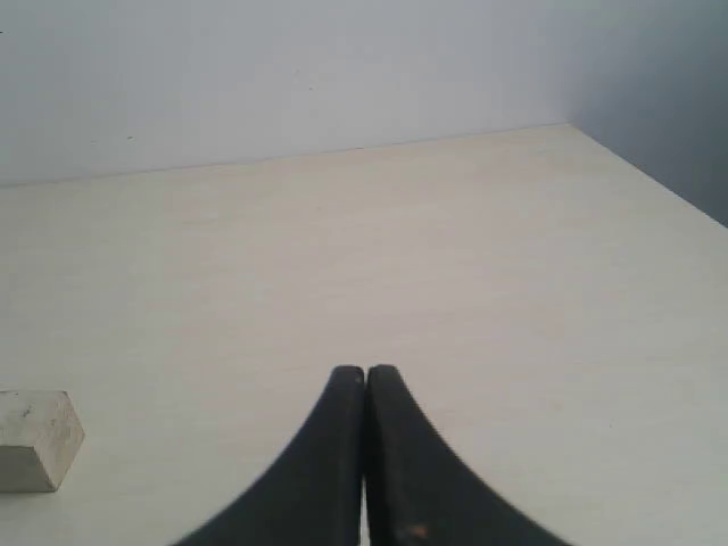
Tell me how far the end effector's fingertips are from the smallest cube.
Answer:
It measures 250 mm.
